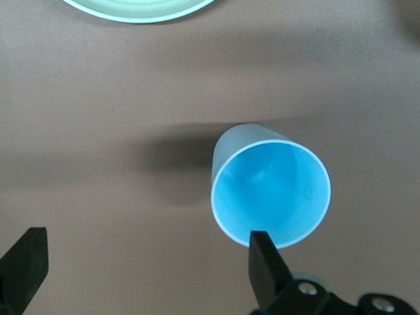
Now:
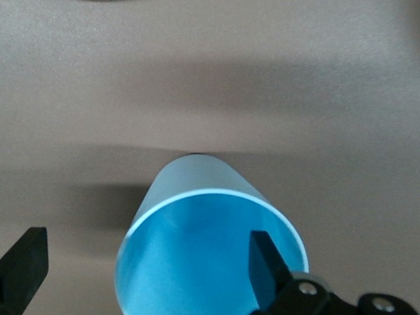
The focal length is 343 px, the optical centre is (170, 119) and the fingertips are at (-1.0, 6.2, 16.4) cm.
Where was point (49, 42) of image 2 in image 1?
[132, 57]
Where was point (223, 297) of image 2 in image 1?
[277, 216]
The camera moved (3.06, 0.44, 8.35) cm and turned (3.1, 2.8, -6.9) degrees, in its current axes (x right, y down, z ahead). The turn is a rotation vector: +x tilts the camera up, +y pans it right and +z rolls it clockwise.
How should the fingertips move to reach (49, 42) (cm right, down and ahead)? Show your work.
Match in image 1: (132, 57)
Lens distortion: small
With the camera's turn undone = (132, 57) rotated by (-3.1, -2.8, 6.9) degrees = (122, 71)
Shift in x = 122 - 49 = 73 px
Pixels from centre = 122 - 170 = -48 px
Depth = (focal length * move right - pixels from centre * move ahead) / shift = (343 * 3.06 - (-48) * 8.35) / 73 = (1049.58 - (-400.8)) / 73 = 1450.38 / 73 = 19.9 cm
Right of the camera = (x - centre x) * depth / focal length = (49 - 170) * 19.9 / 343 = -7.0 cm
Down from the camera = (y - centre y) * depth / focal length = (42 - 119) * 19.9 / 343 = -4.5 cm
From the fingertips = (right, down, depth) - fingertips = (-7.0, -4.5, 19.9) - (-1.0, 6.2, 16.4) = (-6.0, -10.7, 3.5) cm
Between the fingers? no
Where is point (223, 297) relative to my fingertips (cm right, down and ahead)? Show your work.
Match in image 1: (277, 216)
Lens distortion: small
With the camera's turn undone = (277, 216) rotated by (-3.1, -2.8, 6.9) degrees = (247, 246)
Shift in y = 246 - 297 = -51 px
Pixels from centre = 246 - 119 = 127 px
Depth = (focal length * move down - pixels from centre * move ahead) / shift = (343 * 0.44 - 127 * 8.35) / (-51) = (150.92 - 1060.45) / (-51) = -909.53 / (-51) = 17.8 cm
Right of the camera = (x - centre x) * depth / focal length = (223 - 170) * 17.8 / 343 = 2.8 cm
Down from the camera = (y - centre y) * depth / focal length = (297 - 119) * 17.8 / 343 = 9.2 cm
From the fingertips = (right, down, depth) - fingertips = (2.8, 9.2, 17.8) - (-1.0, 6.2, 16.4) = (3.8, 3.0, 1.4) cm
Between the fingers? no
